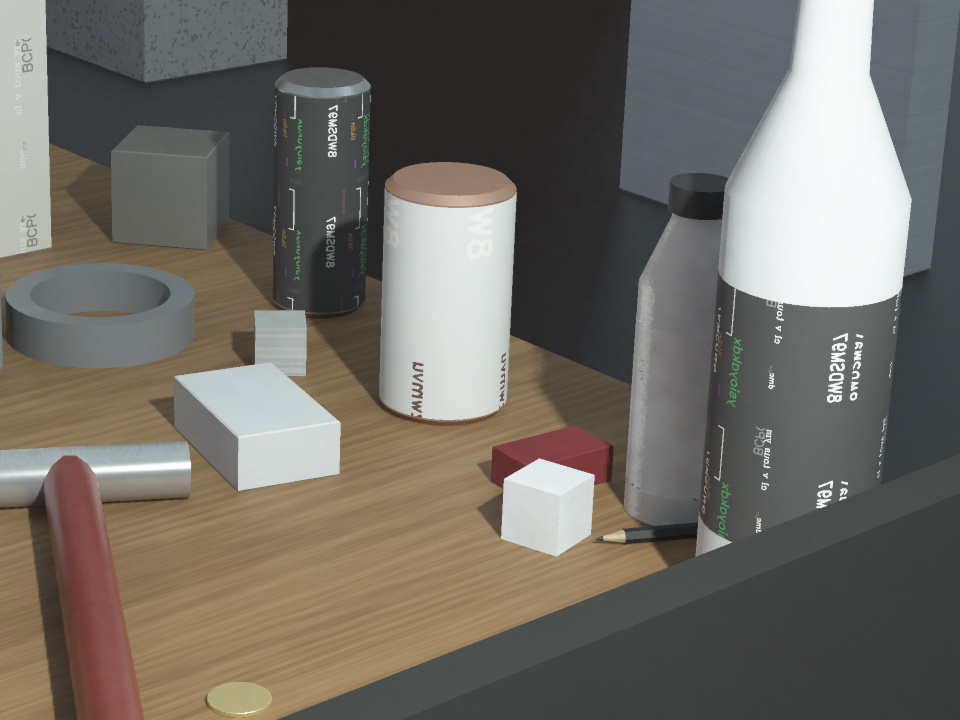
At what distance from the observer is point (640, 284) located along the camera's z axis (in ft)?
3.613

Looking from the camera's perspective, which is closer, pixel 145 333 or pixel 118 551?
pixel 118 551

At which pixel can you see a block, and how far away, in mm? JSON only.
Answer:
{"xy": [547, 507], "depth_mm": 1084}

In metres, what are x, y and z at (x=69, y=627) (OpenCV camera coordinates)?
(-0.164, 0.107, 0.966)

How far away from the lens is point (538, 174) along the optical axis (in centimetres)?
387.7

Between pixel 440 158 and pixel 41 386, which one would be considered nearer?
pixel 41 386

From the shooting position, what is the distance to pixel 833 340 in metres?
0.973

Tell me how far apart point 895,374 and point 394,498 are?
2.044 meters

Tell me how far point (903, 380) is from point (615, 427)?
1.909 metres

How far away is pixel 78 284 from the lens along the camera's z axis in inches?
53.33

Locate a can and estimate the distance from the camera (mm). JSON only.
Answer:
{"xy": [320, 191], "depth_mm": 1336}

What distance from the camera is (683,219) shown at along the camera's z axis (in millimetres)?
1084

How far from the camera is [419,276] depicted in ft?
3.928

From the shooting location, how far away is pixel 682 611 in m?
0.700

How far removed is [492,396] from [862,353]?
0.291 metres

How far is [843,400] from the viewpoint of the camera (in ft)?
3.229

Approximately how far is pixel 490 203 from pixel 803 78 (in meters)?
0.260

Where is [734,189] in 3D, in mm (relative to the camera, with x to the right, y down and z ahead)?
(103, -69, 980)

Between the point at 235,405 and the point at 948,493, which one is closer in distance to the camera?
the point at 948,493
